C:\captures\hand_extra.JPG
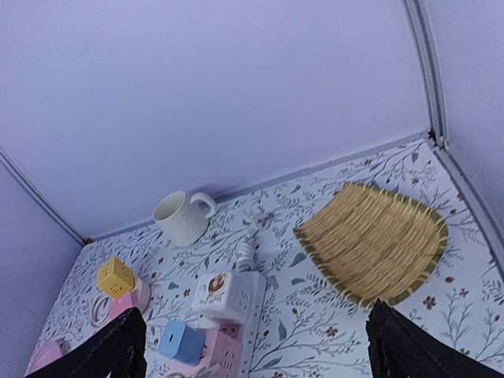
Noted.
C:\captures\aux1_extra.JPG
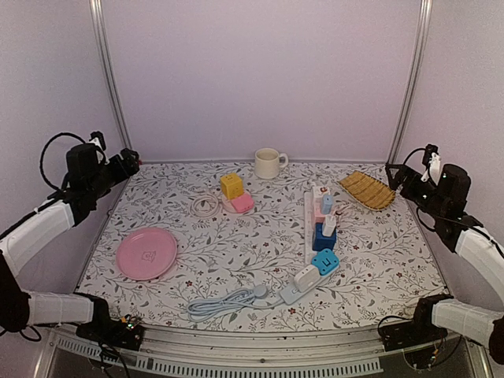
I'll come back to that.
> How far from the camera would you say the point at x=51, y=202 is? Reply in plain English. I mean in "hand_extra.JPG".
Looks like 78.4 cm.
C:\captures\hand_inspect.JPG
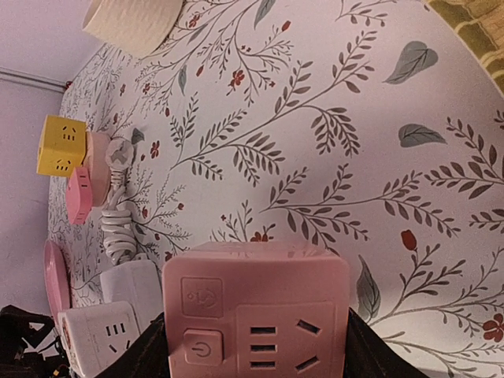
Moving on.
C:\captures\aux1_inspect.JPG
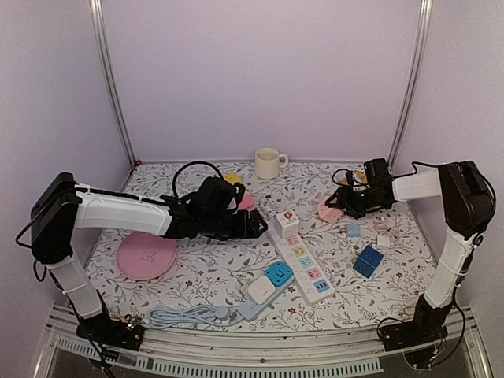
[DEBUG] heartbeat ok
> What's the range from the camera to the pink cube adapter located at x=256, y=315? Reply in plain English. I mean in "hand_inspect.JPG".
Looks like 7.6 cm.
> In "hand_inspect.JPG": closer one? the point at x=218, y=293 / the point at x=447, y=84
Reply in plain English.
Going with the point at x=218, y=293.
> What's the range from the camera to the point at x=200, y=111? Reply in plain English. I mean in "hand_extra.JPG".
Roughly 51.8 cm.
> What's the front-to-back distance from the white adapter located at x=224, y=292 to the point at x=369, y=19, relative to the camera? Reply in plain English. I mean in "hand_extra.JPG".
5.1 cm more distance.
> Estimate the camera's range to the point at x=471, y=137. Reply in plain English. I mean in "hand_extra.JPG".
32.7 cm from the camera.
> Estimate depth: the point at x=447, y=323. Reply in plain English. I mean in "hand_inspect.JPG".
It's about 8.9 cm away.
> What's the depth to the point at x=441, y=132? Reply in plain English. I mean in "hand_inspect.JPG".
About 10.0 cm.
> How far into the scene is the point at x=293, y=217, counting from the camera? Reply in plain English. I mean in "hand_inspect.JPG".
The depth is 14.5 cm.
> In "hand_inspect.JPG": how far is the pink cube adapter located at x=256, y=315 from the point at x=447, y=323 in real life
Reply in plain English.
I get 9.1 cm.
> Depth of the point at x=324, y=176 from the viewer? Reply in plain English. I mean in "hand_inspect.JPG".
Its depth is about 13.6 cm.
